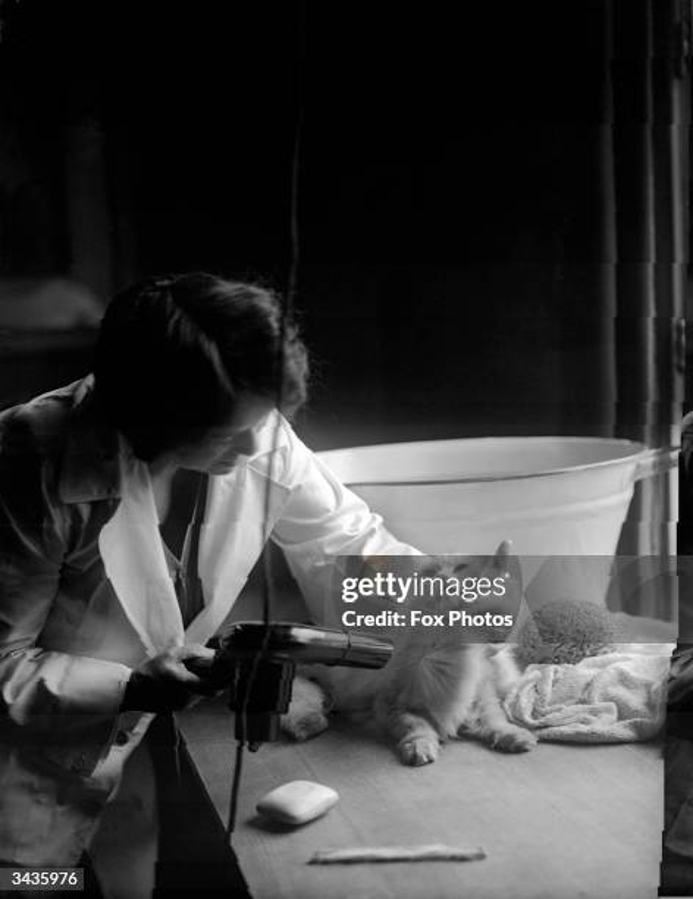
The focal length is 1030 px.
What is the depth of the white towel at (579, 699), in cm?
151.3
